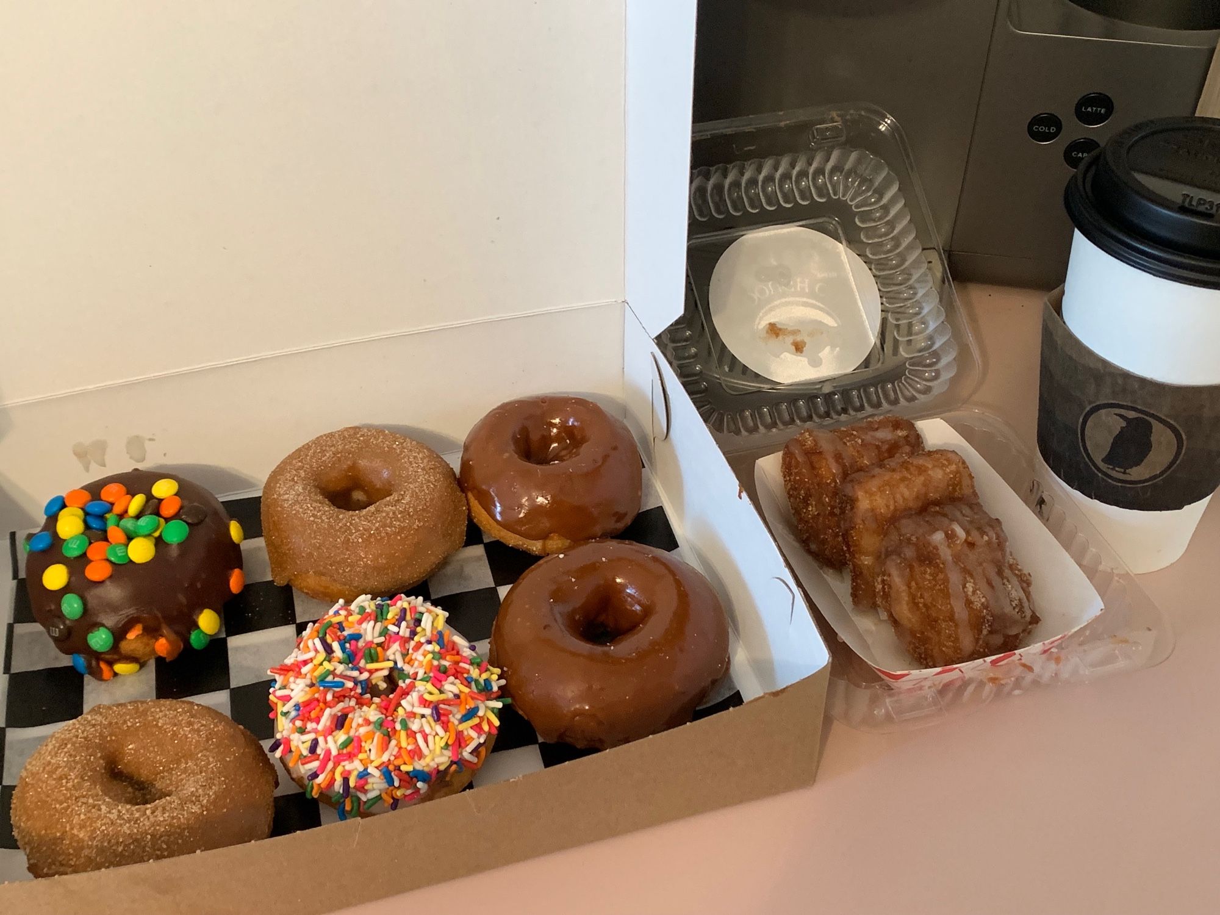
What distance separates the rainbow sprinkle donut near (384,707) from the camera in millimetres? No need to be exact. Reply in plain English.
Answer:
Along the camera's viewing axis, the rainbow sprinkle donut near (384,707) is 544 mm out.
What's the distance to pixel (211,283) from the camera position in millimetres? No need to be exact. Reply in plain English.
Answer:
The scene depth at pixel (211,283) is 607 mm.
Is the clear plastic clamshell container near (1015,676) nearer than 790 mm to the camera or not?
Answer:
yes
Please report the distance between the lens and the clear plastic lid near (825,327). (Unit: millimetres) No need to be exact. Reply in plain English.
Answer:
The range from the camera to the clear plastic lid near (825,327) is 691 mm.
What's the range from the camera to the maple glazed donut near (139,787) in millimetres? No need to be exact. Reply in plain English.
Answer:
The photo places the maple glazed donut near (139,787) at a depth of 544 mm.
